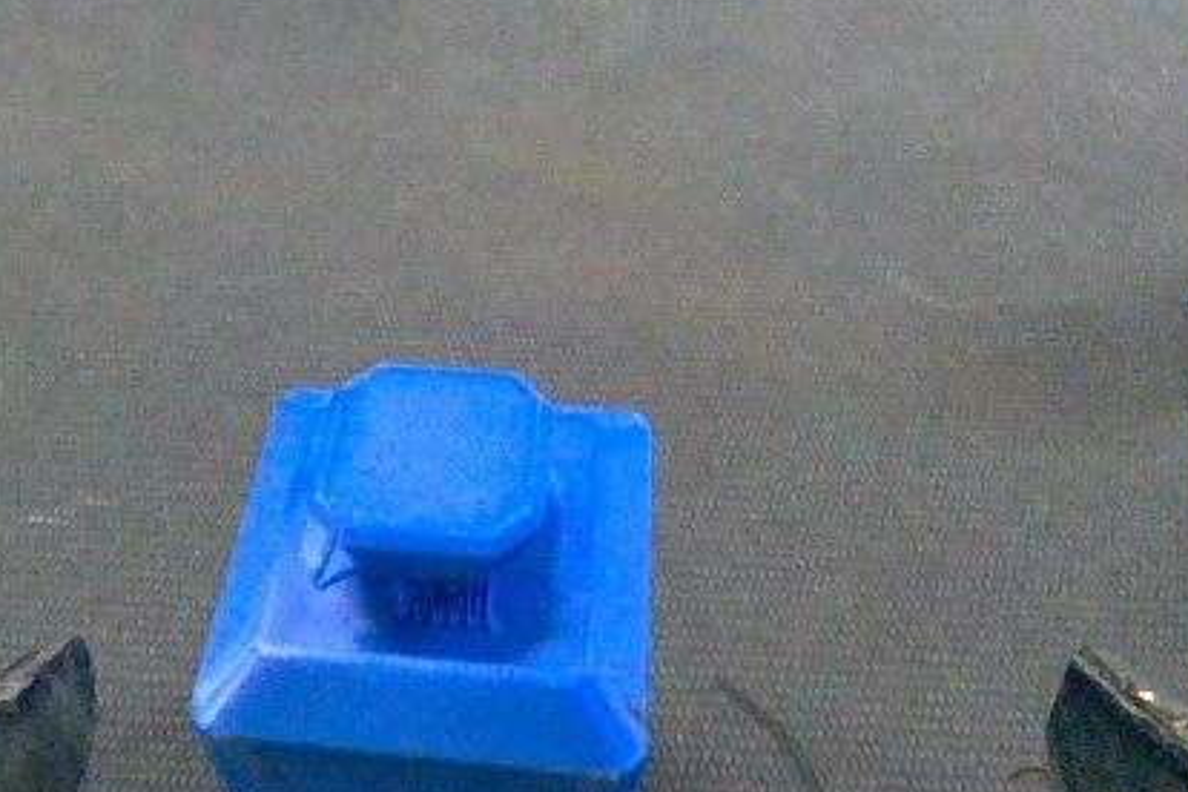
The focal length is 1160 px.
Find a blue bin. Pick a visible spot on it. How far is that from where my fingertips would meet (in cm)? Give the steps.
Where the fingertips would meet: pixel (571, 702), depth ~ 10.0 cm
Blue bin: pixel (423, 698), depth ~ 11.3 cm
Ahead = object depth - fingertip depth = 11.3 - 10.0 = 1.3 cm
Right of the fingertips ~ -1.3 cm
Down from the fingertips ~ 0.3 cm
Total distance = sqrt(ahead**2 + right**2 + down**2) = sqrt(1.3**2 + (-1.3)**2 + 0.3**2) = 1.9 cm
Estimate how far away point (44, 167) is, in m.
0.289
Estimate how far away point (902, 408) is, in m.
0.232
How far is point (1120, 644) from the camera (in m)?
0.197
